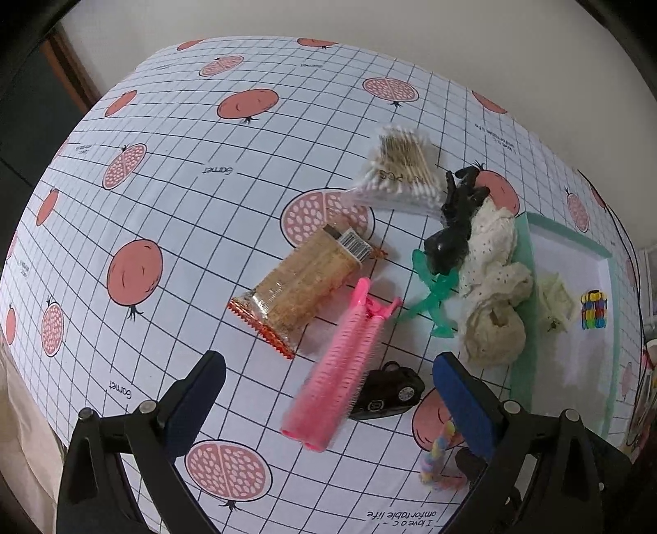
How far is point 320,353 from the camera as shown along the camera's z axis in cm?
17.4

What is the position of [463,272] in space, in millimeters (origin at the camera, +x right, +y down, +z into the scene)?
(107, -2, 180)

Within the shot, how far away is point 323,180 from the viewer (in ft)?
0.68

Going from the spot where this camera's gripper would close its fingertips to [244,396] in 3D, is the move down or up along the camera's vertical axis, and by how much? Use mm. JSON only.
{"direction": "down", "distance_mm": 58}

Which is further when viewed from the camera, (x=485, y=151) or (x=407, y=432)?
(x=485, y=151)

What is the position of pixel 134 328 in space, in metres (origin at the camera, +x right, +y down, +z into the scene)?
(-0.183, 0.051, 0.181)

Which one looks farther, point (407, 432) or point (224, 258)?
point (224, 258)

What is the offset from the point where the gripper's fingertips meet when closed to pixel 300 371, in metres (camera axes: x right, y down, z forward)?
(-0.020, 0.035, 0.041)

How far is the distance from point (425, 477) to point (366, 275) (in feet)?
0.59

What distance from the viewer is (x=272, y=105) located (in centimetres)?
23.5

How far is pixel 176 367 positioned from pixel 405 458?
0.658 ft

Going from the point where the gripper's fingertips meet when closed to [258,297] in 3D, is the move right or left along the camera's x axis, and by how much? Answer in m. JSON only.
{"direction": "left", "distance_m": 0.046}

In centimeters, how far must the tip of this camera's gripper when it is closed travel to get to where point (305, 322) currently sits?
4.6

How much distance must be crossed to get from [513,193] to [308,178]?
219 millimetres

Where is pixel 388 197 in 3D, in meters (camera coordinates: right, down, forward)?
(0.050, -0.066, 0.202)

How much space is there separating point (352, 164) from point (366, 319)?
137 millimetres

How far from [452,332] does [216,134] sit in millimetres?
301

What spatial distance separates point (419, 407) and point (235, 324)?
154 millimetres

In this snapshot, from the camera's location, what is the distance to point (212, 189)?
0.685 ft

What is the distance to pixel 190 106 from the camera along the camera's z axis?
0.24m

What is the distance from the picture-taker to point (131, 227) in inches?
8.01

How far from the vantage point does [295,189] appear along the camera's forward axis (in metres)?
0.21

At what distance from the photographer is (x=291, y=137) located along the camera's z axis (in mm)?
221

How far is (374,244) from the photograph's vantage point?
0.19 m

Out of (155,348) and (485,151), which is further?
(485,151)
